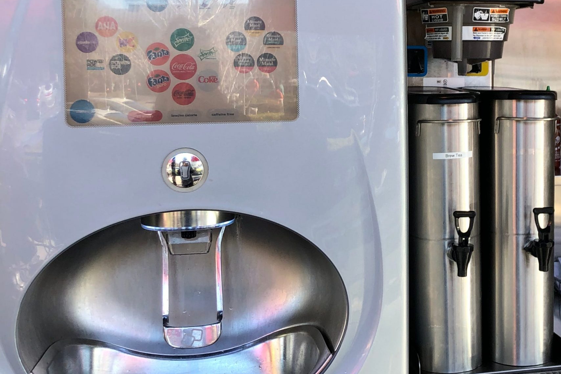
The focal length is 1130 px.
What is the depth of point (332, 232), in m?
1.722
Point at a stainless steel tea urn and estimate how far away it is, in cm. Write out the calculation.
Position in the image: (444, 229)
Edges: (441, 87), (446, 372)
Apparent span = √((446 - 441)² + (372 - 87)²) = 285 px
Physical span ≈ 53.3 cm
Depth = focal length × physical span / apparent span = 1130 × 53.3 / 285 = 211.3 cm
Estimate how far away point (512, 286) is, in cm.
217.9
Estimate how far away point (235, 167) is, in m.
1.694
